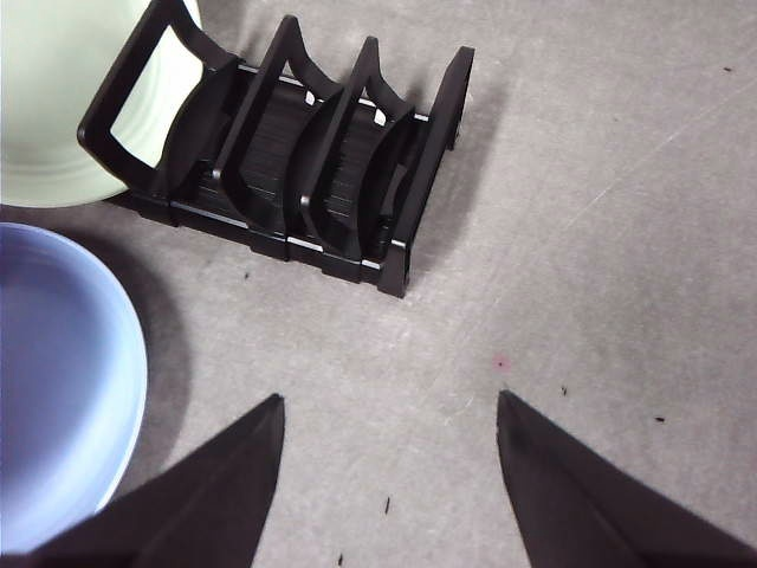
Where in the image can you see a green plate? Not visible? Then just say None.
(59, 107)
From the wrist camera view, how far is the blue plate from the fingertips? Not visible? Then just say None.
around 10.1 inches
